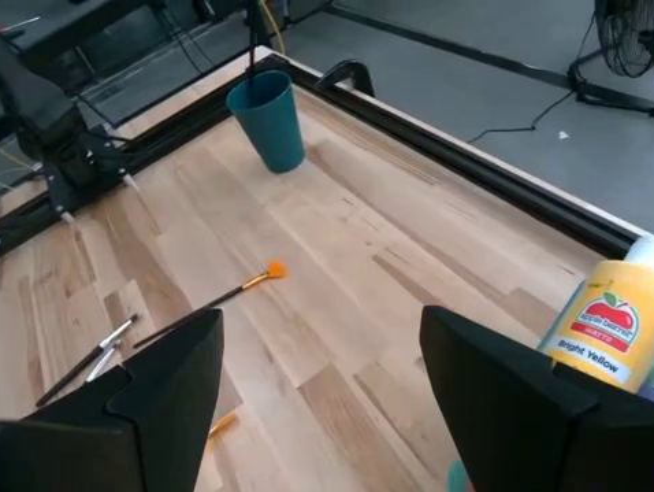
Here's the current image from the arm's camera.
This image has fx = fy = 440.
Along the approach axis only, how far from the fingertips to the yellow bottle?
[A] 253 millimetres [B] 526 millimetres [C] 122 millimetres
[C]
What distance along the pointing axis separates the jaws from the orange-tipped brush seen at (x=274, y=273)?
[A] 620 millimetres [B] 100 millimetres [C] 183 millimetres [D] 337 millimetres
[D]
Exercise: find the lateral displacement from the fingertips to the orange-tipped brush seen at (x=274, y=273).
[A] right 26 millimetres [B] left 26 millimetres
[B]
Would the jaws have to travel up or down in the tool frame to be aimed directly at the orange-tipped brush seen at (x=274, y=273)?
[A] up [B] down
[B]
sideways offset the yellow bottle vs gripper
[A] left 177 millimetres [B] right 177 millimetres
[B]
